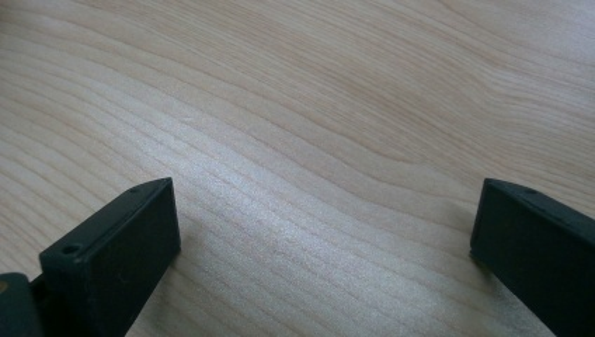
Is the camera closer to the point at (132,166) than to the point at (119,17)?

Yep.

Is the camera closer to the point at (250,40) than to the point at (371,306)?

Nope.

Camera-to-point at (434,193) range? Answer in a sentence.

That's 136 millimeters.

Can you tell how far the point at (393,194) is from the camera? Tell me briefly.

Approximately 136 millimeters.

How far off is the point at (578,207) from whoever took this picture? Answer in a sentence.

The depth is 134 millimeters.

